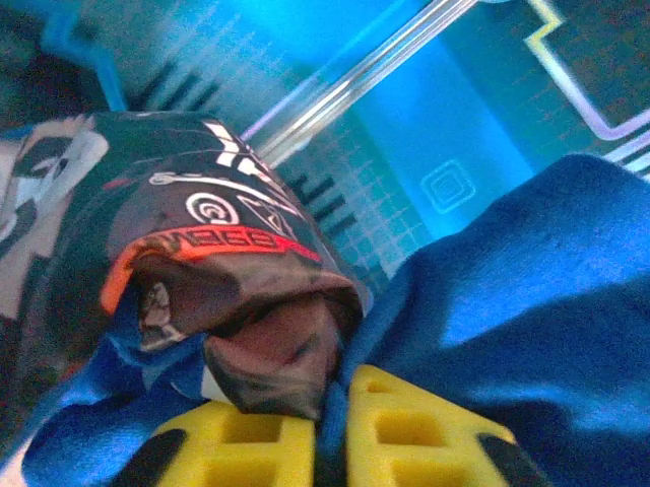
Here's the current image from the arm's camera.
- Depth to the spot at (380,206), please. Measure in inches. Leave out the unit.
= 29.1
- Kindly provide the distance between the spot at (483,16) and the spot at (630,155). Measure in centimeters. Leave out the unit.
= 32.2
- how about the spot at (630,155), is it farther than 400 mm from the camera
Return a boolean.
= True
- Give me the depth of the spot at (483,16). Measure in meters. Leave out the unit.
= 0.658
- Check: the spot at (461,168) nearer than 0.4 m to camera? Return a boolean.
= False
